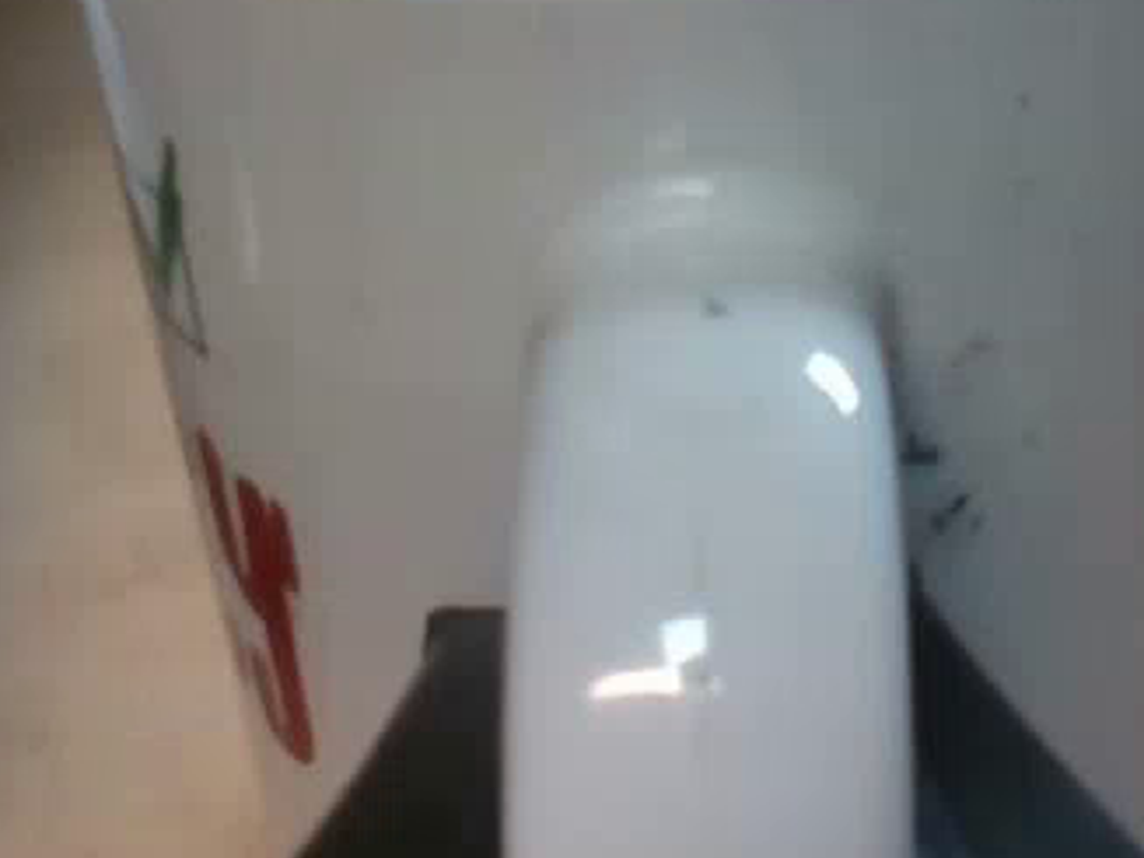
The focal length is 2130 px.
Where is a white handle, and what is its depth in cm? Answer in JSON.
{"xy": [701, 579], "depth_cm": 8.9}
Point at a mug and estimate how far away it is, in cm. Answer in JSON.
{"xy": [718, 19], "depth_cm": 10.8}
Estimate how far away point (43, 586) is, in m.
0.215
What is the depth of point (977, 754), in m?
0.090
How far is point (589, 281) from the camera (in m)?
0.110
